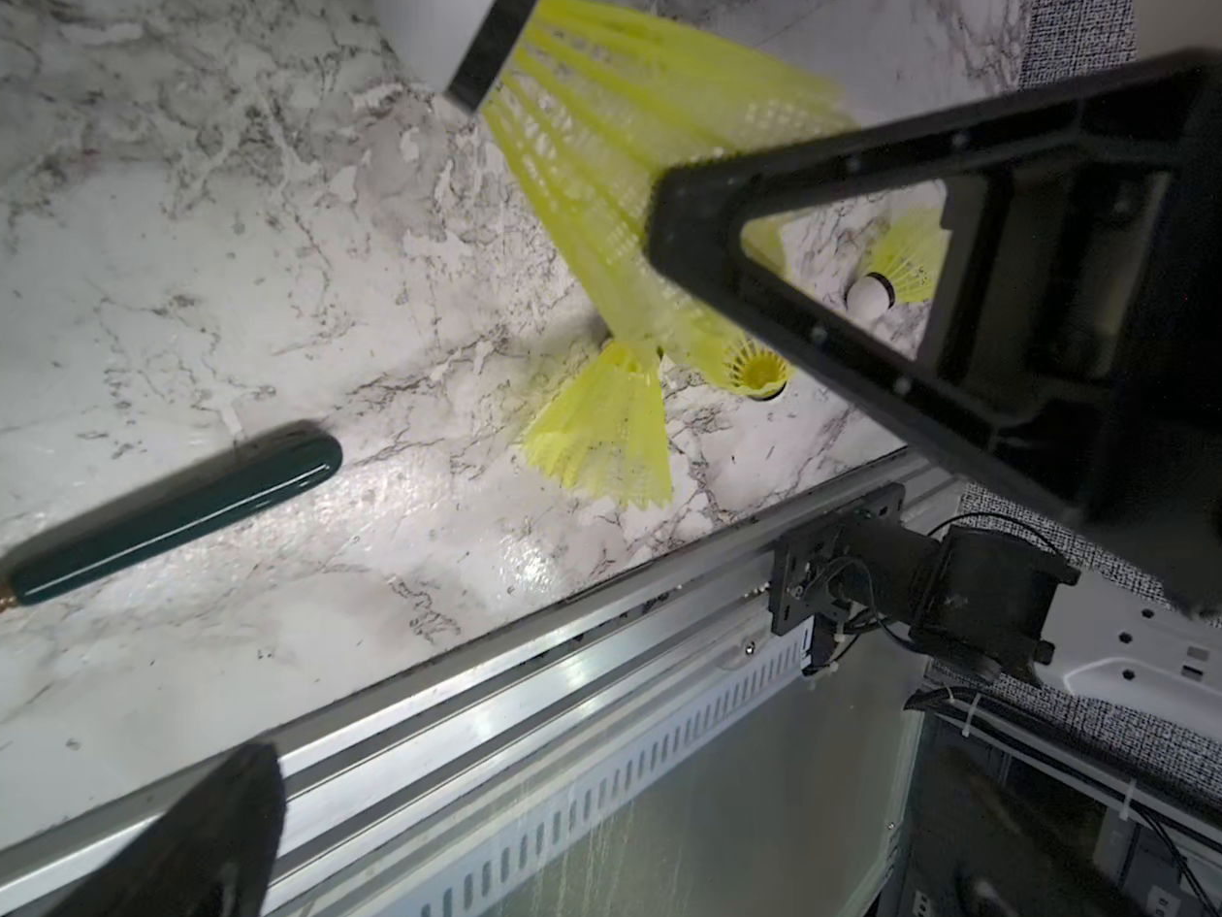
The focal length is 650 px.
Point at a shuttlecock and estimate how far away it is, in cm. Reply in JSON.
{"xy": [595, 441], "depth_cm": 23.2}
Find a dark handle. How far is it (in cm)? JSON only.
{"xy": [305, 461], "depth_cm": 19.6}
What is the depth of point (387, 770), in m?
0.253
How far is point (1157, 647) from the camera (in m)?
0.340
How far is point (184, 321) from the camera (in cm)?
17.5
